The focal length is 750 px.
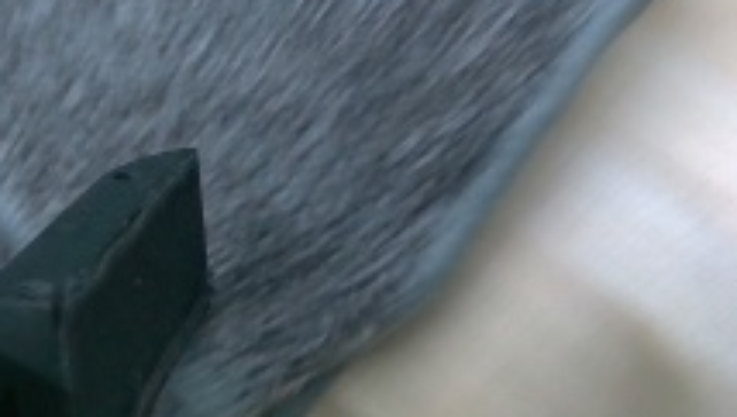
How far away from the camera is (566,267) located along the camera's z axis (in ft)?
0.401

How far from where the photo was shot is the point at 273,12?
10.8 centimetres

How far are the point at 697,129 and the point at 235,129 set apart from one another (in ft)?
0.266

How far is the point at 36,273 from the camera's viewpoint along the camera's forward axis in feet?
0.224

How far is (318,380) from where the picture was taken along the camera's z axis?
0.360 feet

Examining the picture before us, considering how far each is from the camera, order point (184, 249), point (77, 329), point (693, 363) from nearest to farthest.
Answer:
point (77, 329)
point (184, 249)
point (693, 363)

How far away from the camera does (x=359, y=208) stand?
9.7 centimetres

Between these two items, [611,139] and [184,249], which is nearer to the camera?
[184,249]

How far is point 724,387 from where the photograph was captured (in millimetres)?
114

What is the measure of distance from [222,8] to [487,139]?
45 millimetres

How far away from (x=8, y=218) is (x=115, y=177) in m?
0.026

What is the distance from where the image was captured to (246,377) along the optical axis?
0.308 ft

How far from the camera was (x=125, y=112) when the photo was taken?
108 mm

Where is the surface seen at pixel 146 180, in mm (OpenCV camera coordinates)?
(-24, -3, 84)

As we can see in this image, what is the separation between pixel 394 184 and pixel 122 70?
0.148 feet

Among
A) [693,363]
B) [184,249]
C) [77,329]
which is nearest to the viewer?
[77,329]

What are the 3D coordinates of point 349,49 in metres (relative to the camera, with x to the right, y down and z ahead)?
(-0.003, -0.022, 0.103)

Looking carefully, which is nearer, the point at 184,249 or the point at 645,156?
the point at 184,249

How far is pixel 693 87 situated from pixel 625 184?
0.96 inches

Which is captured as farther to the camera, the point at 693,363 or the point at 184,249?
the point at 693,363

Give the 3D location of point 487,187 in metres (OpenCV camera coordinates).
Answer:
(0.015, -0.003, 0.095)

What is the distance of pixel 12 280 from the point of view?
0.220 ft
